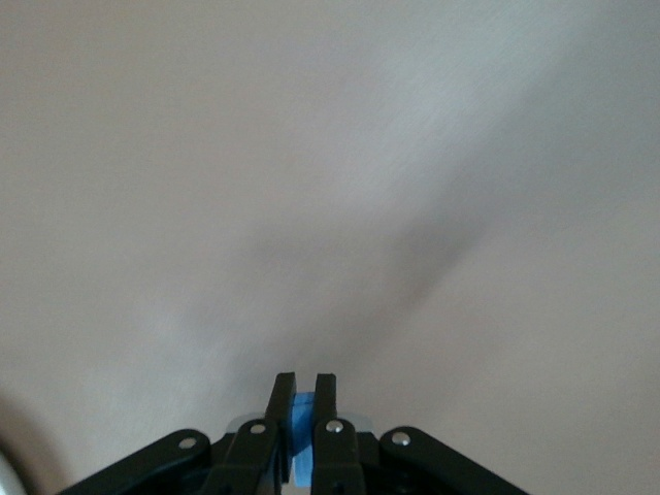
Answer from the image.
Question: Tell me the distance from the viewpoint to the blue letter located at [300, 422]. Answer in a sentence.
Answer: The blue letter located at [300, 422] sits about 13.6 centimetres away.

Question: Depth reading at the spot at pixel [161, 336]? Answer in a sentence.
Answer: I'd estimate 26.2 centimetres.

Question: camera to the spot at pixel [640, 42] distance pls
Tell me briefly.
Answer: Approximately 21.3 centimetres.

